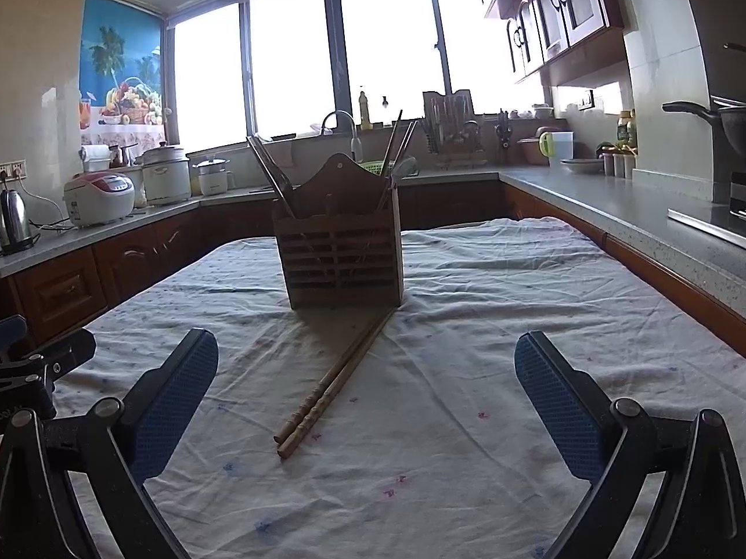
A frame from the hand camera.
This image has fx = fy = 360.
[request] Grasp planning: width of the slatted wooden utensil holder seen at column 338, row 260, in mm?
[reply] The real-world width of the slatted wooden utensil holder seen at column 338, row 260 is close to 148 mm.
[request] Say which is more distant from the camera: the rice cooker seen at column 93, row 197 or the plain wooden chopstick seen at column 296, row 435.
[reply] Between the plain wooden chopstick seen at column 296, row 435 and the rice cooker seen at column 93, row 197, the one that lies farther from the camera is the rice cooker.
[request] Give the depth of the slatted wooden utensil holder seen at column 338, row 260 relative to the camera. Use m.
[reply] The slatted wooden utensil holder seen at column 338, row 260 appears at a camera distance of 0.419 m.
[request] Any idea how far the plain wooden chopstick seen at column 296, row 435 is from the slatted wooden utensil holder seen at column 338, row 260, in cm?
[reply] The distance separating the plain wooden chopstick seen at column 296, row 435 and the slatted wooden utensil holder seen at column 338, row 260 is roughly 23.3 cm.
